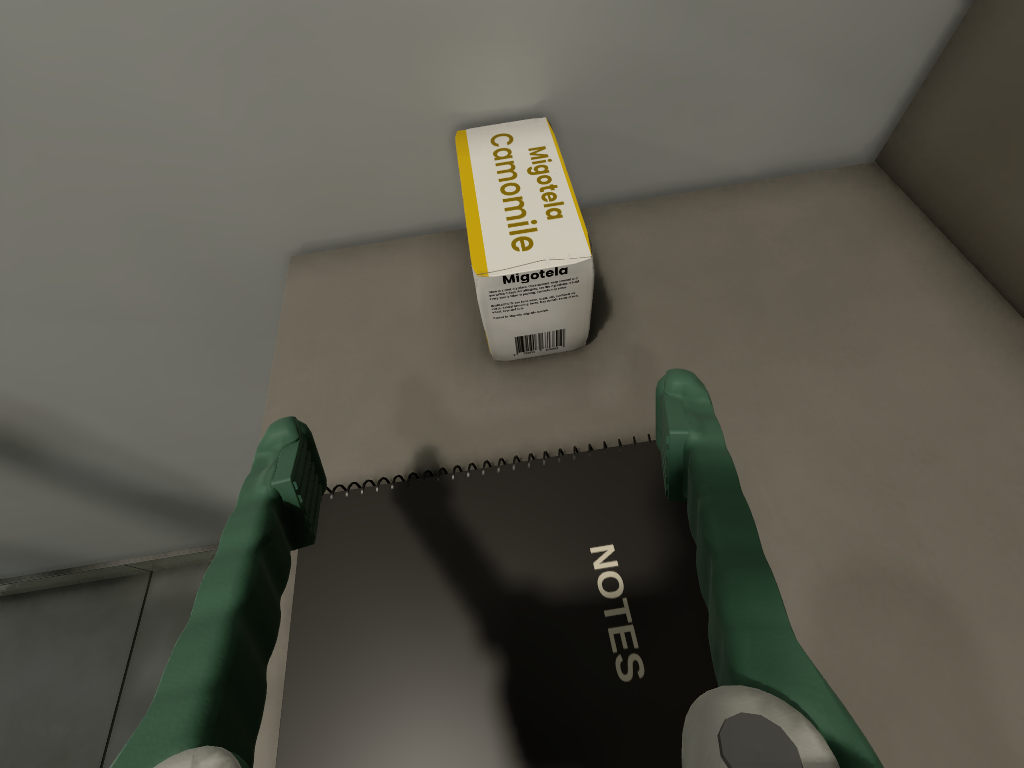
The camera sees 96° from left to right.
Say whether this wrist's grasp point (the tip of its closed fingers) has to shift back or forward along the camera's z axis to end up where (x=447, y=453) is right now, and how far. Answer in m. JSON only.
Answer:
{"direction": "forward", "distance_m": 0.095}

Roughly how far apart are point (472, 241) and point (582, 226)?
5.9 centimetres

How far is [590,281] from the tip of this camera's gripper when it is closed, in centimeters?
11.5

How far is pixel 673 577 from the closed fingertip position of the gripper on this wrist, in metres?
0.12

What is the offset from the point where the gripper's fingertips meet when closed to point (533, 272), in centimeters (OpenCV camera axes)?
(2.0, -7.4, 6.1)

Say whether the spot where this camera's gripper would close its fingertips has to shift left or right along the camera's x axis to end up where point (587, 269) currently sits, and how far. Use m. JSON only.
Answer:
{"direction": "right", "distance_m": 0.049}

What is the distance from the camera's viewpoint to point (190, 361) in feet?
1.58

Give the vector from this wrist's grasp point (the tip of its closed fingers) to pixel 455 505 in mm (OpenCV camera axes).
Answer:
(-20, 46, 66)

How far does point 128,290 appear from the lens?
394 mm

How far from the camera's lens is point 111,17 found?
244 mm

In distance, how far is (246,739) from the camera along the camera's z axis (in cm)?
8.4

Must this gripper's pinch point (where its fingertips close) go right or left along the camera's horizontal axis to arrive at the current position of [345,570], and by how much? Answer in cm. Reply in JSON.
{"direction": "left", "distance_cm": 7.3}

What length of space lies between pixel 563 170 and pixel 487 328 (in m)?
0.10

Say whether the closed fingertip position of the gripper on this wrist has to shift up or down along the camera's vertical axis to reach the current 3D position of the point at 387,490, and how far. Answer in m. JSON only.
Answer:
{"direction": "down", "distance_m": 0.040}

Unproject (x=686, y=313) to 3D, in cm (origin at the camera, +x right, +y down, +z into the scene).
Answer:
(11.6, -4.7, 30.9)

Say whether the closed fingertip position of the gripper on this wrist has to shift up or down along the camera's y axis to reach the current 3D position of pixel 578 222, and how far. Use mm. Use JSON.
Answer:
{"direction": "up", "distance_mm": 105}

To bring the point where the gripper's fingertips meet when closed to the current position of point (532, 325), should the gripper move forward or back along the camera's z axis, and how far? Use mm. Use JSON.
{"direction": "forward", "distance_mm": 96}

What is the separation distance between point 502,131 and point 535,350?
14.5 cm

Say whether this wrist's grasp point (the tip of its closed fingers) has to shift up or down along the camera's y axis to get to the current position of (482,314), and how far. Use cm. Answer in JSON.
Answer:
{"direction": "up", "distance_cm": 5.6}

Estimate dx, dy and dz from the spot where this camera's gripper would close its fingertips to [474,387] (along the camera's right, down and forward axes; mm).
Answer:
(-14, -15, 117)
